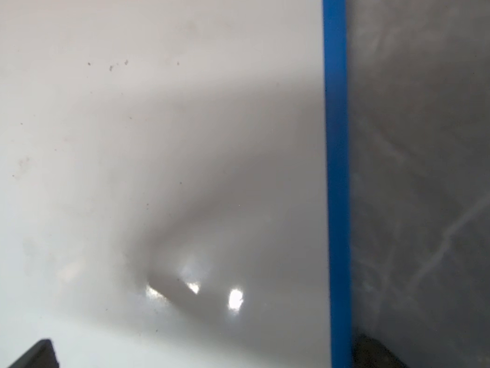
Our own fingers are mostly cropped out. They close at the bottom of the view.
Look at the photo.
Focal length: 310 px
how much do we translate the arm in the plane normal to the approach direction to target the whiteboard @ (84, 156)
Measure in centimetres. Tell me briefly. The move is 5.2 cm left and 3.8 cm up.
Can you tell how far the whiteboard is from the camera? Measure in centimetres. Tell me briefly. I'd estimate 12.9 cm.
